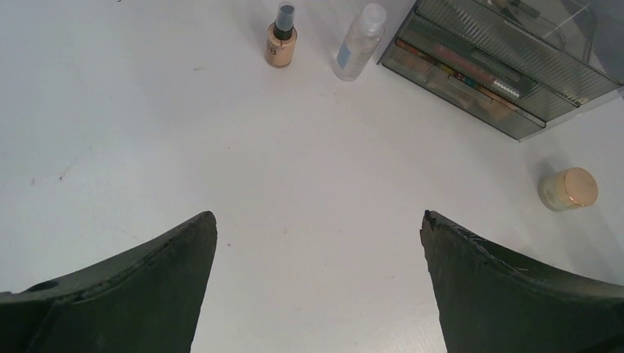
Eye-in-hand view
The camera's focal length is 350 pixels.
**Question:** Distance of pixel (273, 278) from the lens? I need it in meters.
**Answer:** Somewhere near 0.401 meters.

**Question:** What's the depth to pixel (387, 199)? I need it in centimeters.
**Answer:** About 45.3 centimeters.

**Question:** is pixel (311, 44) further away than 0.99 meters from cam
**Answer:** No

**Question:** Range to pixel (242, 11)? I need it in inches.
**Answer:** 19.1 inches, roughly.

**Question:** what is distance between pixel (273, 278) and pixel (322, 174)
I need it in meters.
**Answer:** approx 0.141 meters

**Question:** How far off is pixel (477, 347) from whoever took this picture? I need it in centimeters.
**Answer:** It's about 9.5 centimeters away.

